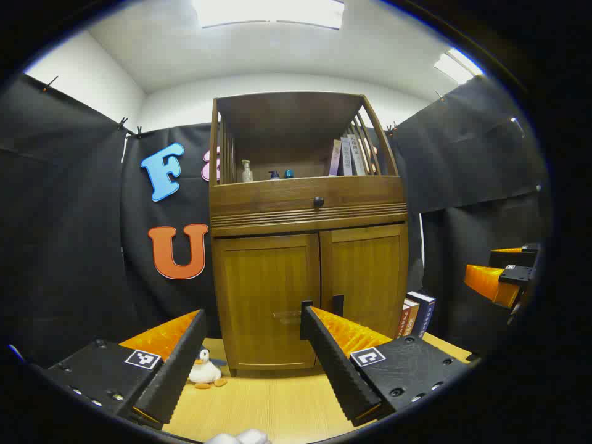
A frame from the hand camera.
Q: How far is the wooden shoe cabinet at (309, 210) from where the picture was taken?
a. 53.5 inches
b. 31.5 inches
c. 18.5 inches
A: c. 18.5 inches
Q: How far is the spot at pixel (300, 124) from where the picture was taken?
a. 178.1 inches
b. 52.3 inches
c. 96.5 inches
d. 28.4 inches
A: d. 28.4 inches
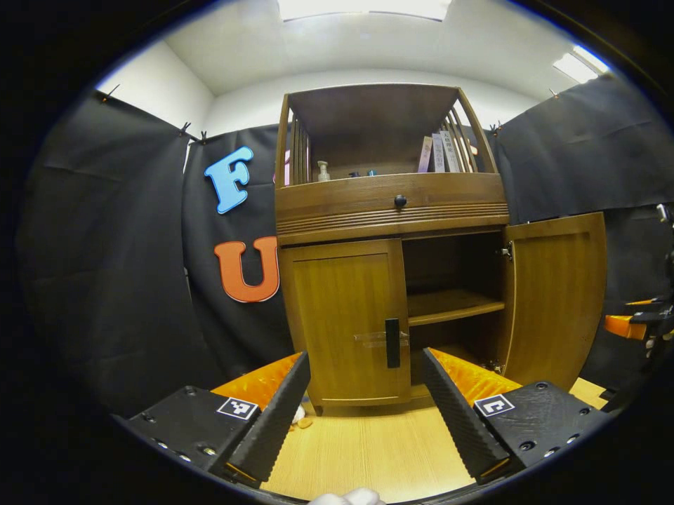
Q: How far is the spot at pixel (291, 142) from where the picture was taken?
a. 22.7 inches
b. 14.6 inches
A: a. 22.7 inches
Q: How far is the spot at pixel (401, 135) from where the picture was taken?
a. 15.5 inches
b. 53.5 inches
c. 28.8 inches
A: c. 28.8 inches
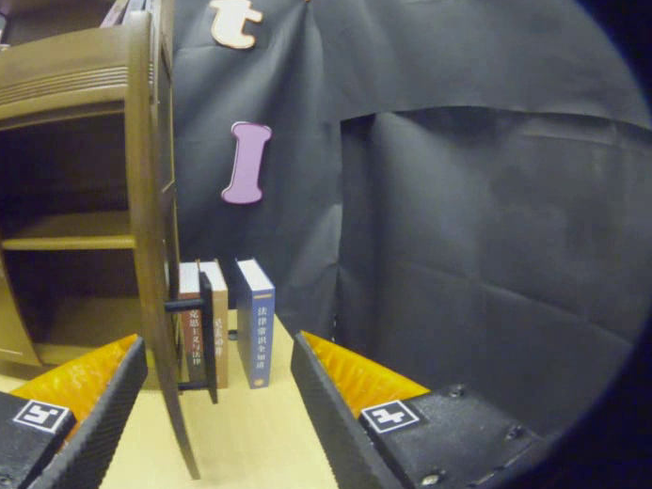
Q: How far is the spot at pixel (90, 35) from where the picture was taken?
a. 2.0 inches
b. 1.0 inches
c. 8.8 inches
d. 4.2 inches
A: c. 8.8 inches
Q: How far is the spot at pixel (278, 134) from where the picture was taken?
a. 20.7 inches
b. 71.0 inches
c. 38.4 inches
A: c. 38.4 inches
